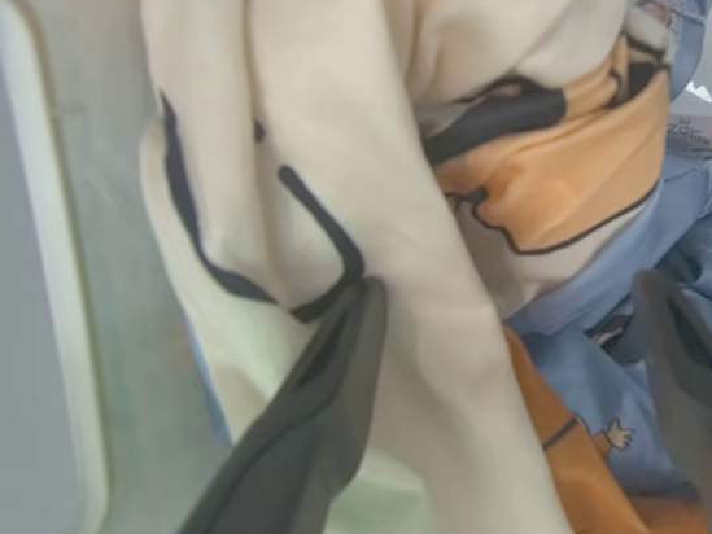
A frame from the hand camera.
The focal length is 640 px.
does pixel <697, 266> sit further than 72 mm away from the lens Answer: yes
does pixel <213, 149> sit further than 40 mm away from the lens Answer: yes
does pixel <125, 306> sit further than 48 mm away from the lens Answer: yes
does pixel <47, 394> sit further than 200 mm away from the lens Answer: no
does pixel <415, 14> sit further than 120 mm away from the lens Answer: no
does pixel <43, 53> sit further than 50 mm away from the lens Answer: yes
